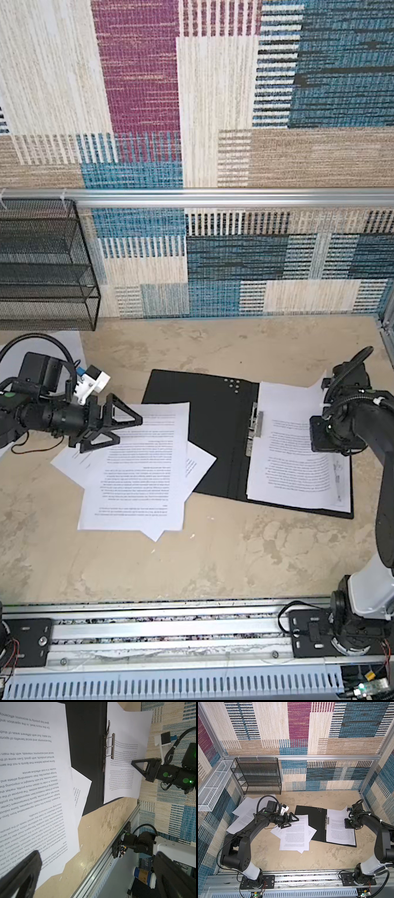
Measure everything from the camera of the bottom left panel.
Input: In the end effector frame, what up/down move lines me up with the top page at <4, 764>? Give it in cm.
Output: up 5.0
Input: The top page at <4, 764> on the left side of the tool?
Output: yes
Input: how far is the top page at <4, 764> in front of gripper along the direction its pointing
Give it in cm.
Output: 9.1
